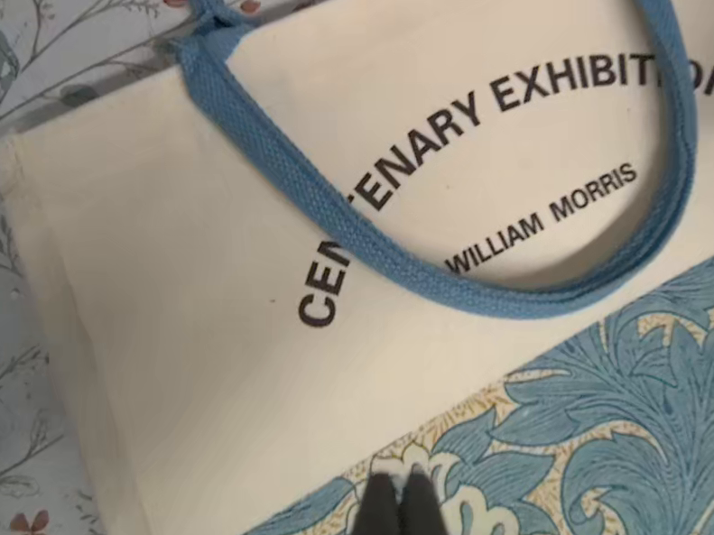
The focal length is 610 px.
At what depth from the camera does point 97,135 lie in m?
0.23

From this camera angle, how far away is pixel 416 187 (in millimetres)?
242

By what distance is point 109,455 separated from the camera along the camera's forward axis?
240 mm

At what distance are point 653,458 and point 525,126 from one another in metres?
0.13

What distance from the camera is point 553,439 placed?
0.24 m

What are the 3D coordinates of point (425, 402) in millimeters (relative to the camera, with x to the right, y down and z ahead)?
(27, 45, 238)

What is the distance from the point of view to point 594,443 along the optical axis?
23.8cm

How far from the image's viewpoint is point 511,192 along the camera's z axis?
242mm

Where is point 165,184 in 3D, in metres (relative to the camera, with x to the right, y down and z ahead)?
(-0.074, -0.032, 0.242)

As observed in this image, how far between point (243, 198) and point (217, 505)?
0.10 m

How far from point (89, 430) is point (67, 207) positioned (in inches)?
3.06

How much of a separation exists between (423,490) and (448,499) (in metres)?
0.15

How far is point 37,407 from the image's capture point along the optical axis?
0.24 metres

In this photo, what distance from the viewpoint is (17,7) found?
24.8cm

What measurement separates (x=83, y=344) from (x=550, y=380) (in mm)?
177

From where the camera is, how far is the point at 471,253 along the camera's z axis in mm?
241

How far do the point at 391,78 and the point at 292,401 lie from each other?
4.86 inches

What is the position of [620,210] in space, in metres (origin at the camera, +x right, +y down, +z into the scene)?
(0.108, -0.022, 0.241)
